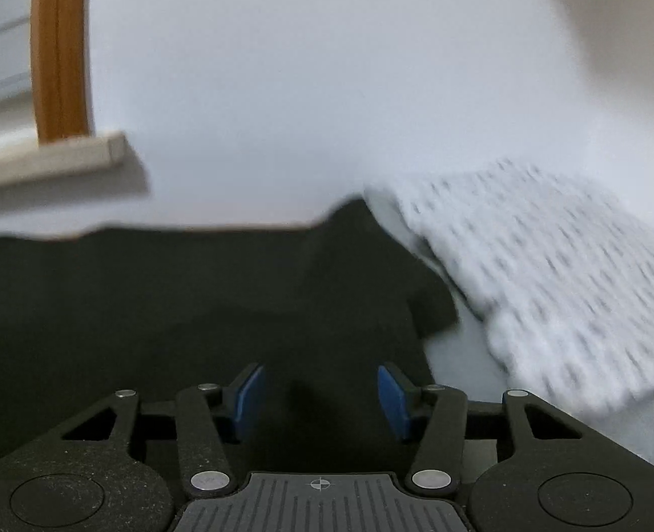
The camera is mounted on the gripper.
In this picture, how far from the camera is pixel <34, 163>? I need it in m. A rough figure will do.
about 0.28 meters
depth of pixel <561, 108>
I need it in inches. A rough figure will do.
about 13 inches
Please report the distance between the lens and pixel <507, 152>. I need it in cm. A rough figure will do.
about 34 centimeters
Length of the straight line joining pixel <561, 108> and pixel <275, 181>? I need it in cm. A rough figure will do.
about 32 centimeters
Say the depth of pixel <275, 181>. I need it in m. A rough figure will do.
about 0.33 meters
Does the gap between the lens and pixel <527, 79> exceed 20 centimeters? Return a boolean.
true
